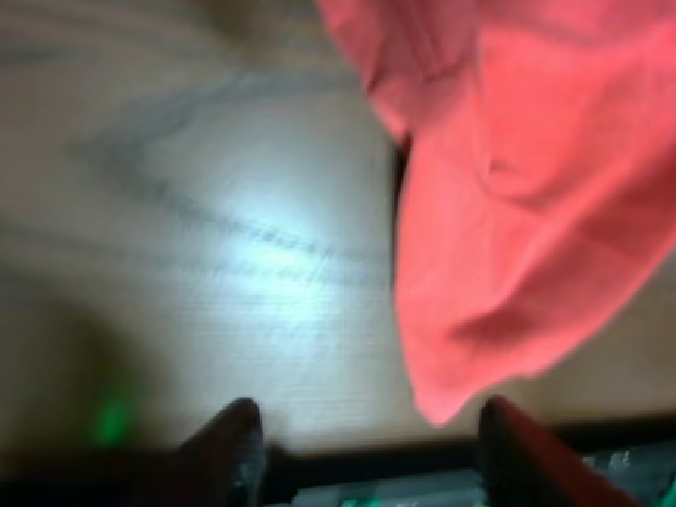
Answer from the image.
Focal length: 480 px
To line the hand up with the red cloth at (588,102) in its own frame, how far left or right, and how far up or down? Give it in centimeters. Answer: 8.7 centimeters right, then 4.3 centimeters up.
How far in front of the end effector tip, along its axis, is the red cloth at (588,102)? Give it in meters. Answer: Approx. 0.125 meters.
